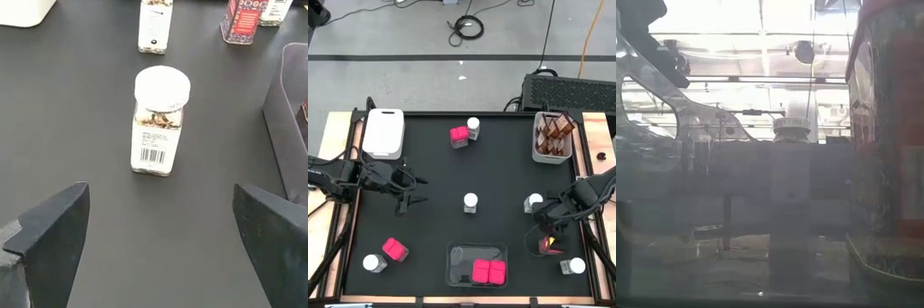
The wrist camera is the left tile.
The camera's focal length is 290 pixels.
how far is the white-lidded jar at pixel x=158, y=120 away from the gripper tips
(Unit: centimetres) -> ~14.3 centimetres
